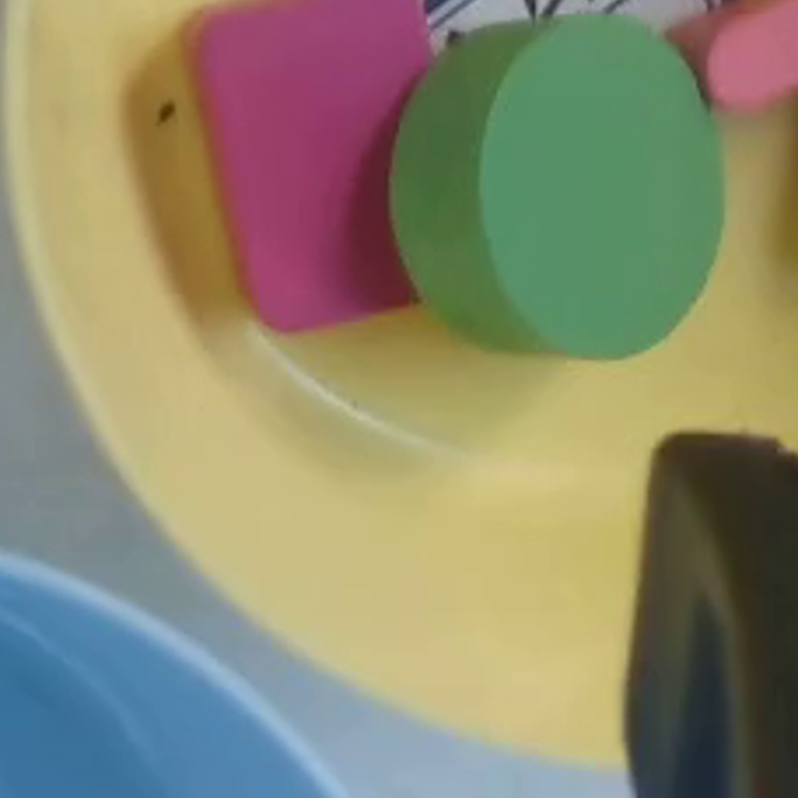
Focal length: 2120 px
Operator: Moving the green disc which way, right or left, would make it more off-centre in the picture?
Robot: right
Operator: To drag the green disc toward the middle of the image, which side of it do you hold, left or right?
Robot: left
